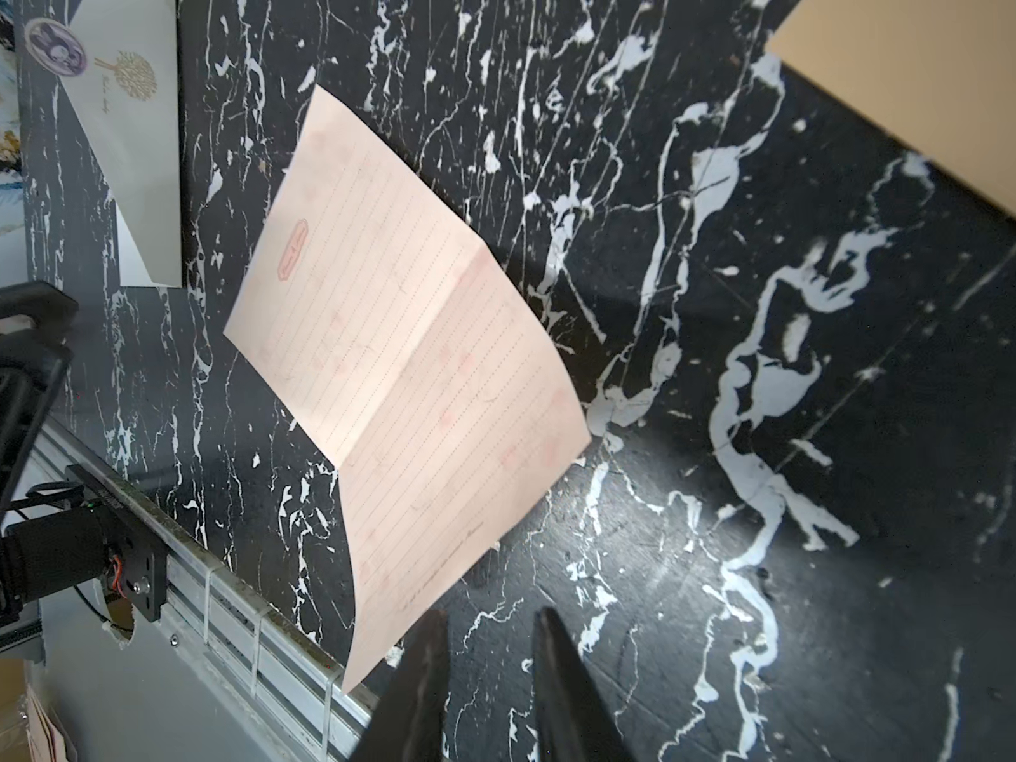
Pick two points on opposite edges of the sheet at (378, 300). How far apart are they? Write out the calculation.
Real span ≈ 22.9 cm
Opposite edges: (312, 100), (468, 568)
Apparent span = √((468 − 312)² + (568 − 100)²) = 493 px
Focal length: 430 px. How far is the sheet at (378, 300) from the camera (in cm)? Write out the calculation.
Depth = focal length × real span ÷ apparent span = 430 × 22.9 ÷ 493 = 20.0 cm
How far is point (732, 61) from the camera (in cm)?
12.5
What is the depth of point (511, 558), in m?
0.181
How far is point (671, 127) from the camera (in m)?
0.135
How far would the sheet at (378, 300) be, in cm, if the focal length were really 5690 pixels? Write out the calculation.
Depth = focal length × real span ÷ apparent span = 5690 × 22.9 ÷ 493 = 264.3 cm
